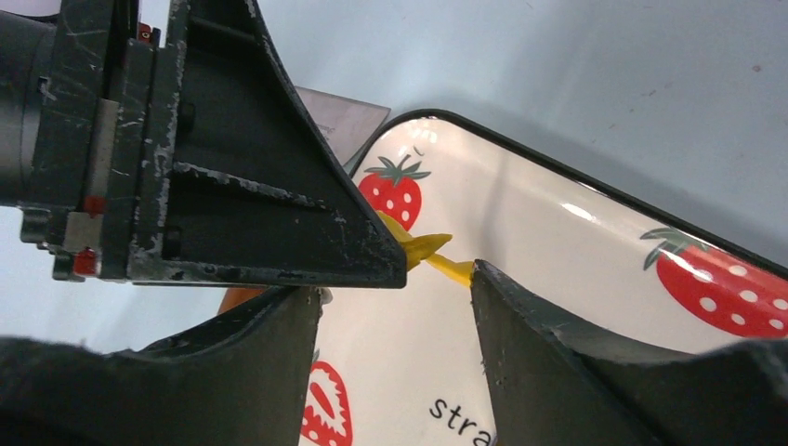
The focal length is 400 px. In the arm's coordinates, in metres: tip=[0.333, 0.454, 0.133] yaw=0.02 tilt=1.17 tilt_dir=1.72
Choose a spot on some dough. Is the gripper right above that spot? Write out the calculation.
Dough: at (423, 249)
Where the gripper would land: (395, 270)
Offset right in the image ≈ 0.012 m
Offset up in the image ≈ 0.006 m
Image right, in the arm's axes = (cos(yaw), sin(yaw)) = (cos(0.02), sin(0.02)) = (1.000, 0.020)
Image up, in the arm's axes = (-sin(yaw), cos(yaw)) = (-0.020, 1.000)
Move = offset right × image right + offset up × image up = 0.012 × (1.000, 0.020) + 0.006 × (-0.020, 1.000) = (0.012, 0.006) m
Goal = tip + move = (0.333, 0.454) + (0.012, 0.006) = (0.345, 0.460) m
Length of the move = √(0.012² + 0.006²) = 0.013 m
Lined up (within 0.02 m)? 0.013 < 0.02, so yes
